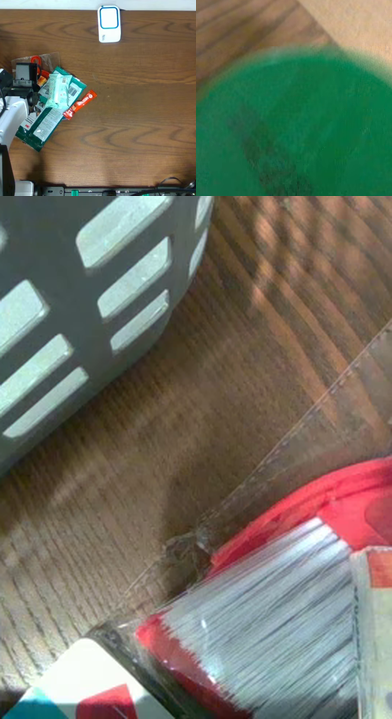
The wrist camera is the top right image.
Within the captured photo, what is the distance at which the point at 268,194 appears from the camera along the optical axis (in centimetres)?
6.7

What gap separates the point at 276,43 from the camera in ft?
0.600

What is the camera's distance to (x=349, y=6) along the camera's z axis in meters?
0.167

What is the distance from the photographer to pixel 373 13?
157 millimetres

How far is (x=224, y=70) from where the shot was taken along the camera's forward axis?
16.6 centimetres

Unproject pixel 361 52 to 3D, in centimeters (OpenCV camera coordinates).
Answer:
(5.0, -3.4, 18.4)

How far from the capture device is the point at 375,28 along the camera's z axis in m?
0.162

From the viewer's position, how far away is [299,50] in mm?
186

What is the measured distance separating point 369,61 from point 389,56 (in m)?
0.018

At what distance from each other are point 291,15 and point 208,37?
6.4cm

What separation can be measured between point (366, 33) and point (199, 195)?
145mm

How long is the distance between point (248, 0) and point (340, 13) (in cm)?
7.0

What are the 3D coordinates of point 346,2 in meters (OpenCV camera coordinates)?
(0.036, -0.064, 0.167)

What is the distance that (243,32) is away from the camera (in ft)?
0.587

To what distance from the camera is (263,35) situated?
0.182 metres

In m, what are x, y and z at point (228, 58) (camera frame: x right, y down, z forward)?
(-0.043, -0.026, 0.170)

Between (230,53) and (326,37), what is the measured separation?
2.92 inches
